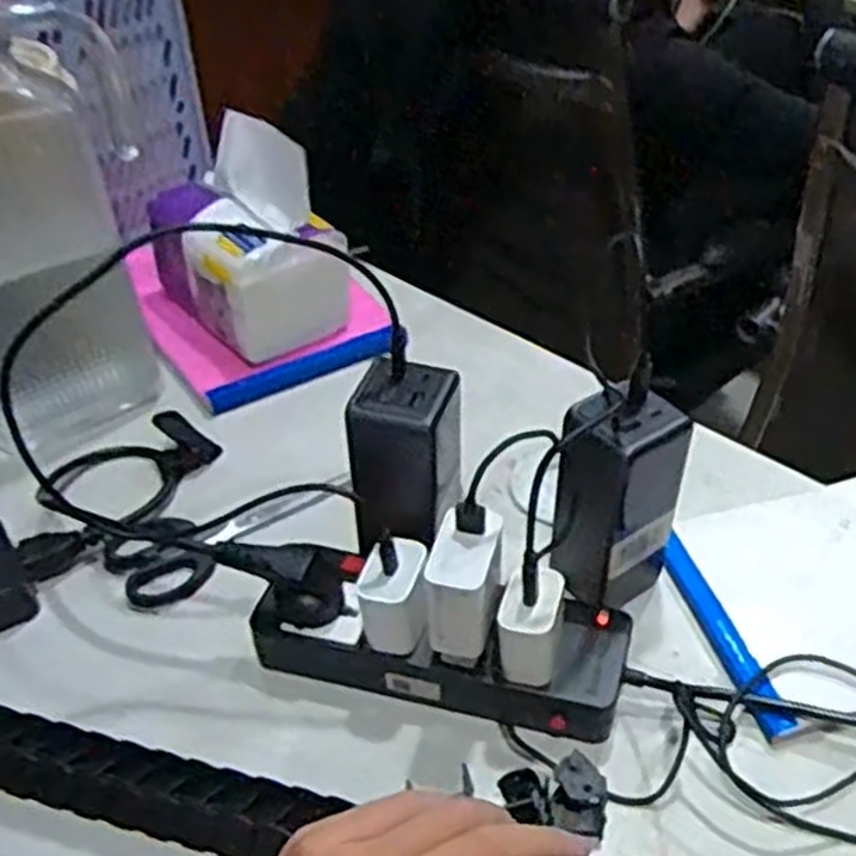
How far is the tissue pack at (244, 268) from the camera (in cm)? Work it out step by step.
Opposite edges: (226, 112), (313, 346)
Real size parallel to the image plane: about 17.9 cm
Size in pixels = sqrt((313 - 226)^2 + (346 - 112)^2) = 250 px
Focal length: about 940 px
Distance = focal length * real size / size in pixels = 940 * 17.9 / 250 = 67.3 cm
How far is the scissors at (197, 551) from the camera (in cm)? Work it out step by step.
Opposite edges: (106, 537), (339, 551)
Real size parallel to the image plane: about 14.3 cm
Size in pixels = sqrt((339 - 106)^2 + (551 - 537)^2) = 233 px
Distance = focal length * real size / size in pixels = 940 * 14.3 / 233 = 57.7 cm
